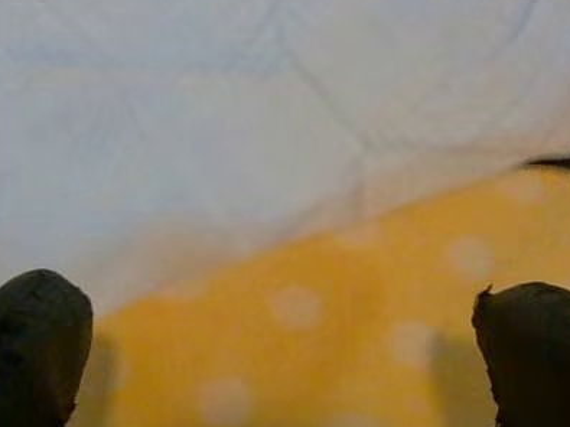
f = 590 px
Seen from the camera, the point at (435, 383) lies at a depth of 12.3 centimetres.
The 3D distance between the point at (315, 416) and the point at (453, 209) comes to 6.8 centimetres.
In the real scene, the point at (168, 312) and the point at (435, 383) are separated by 6.0 centimetres, point to point.
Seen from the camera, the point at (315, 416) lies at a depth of 11.6 centimetres.
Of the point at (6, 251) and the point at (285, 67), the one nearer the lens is the point at (6, 251).
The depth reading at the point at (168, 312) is 13.0 centimetres.
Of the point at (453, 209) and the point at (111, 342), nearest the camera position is the point at (111, 342).
